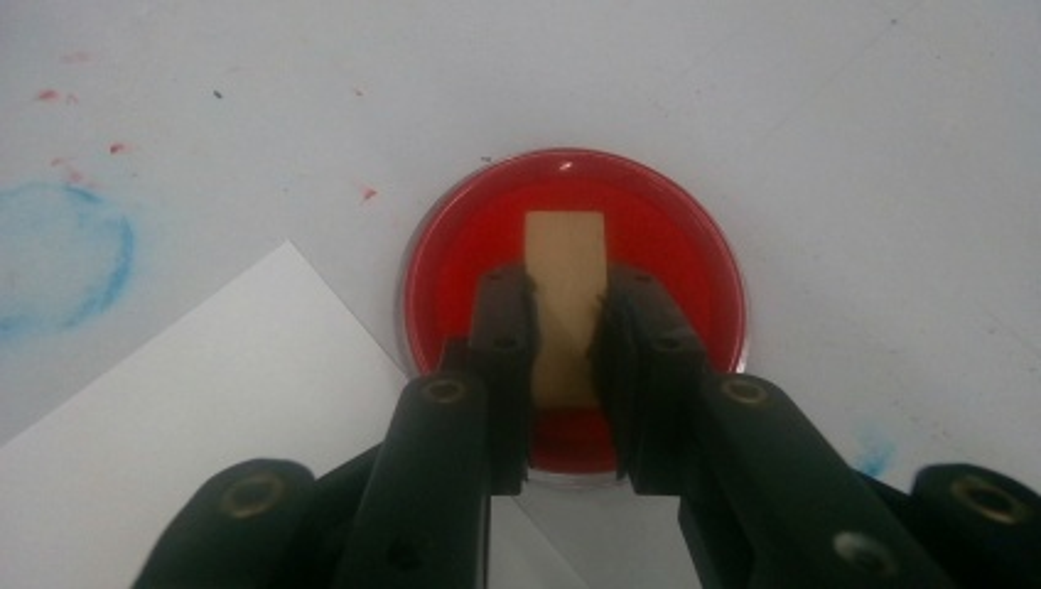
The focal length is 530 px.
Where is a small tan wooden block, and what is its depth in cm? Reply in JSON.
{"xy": [565, 251], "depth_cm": 9.9}
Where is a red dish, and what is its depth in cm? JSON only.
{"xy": [664, 234], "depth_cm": 12.5}
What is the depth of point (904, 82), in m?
0.158
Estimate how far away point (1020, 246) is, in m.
0.140
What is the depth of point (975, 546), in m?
0.053
